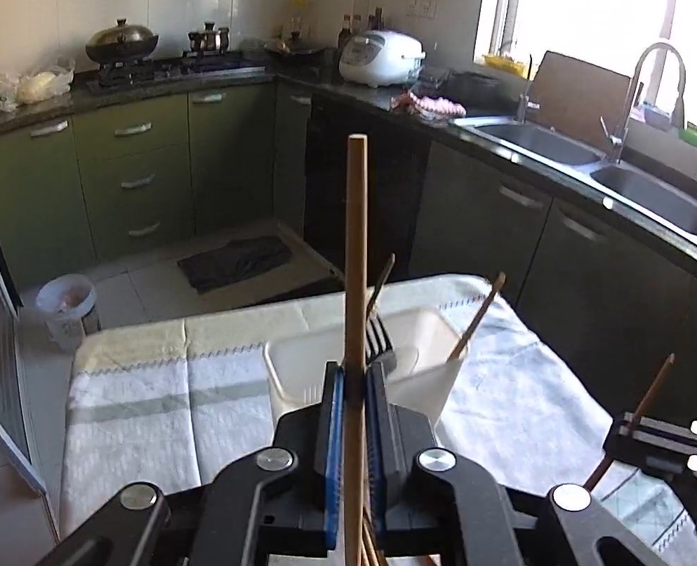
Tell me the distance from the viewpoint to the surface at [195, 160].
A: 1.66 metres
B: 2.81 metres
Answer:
A: 1.66 metres
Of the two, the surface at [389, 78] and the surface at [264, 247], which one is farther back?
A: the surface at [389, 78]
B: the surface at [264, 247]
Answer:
B: the surface at [264, 247]
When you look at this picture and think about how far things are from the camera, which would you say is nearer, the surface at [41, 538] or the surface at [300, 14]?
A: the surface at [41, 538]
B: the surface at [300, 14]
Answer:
A: the surface at [41, 538]
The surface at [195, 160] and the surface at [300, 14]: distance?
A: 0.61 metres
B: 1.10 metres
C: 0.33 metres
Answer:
B: 1.10 metres
